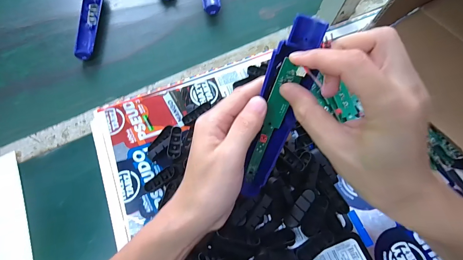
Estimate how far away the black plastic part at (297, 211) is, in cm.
29.8
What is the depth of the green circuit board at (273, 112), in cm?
23.7
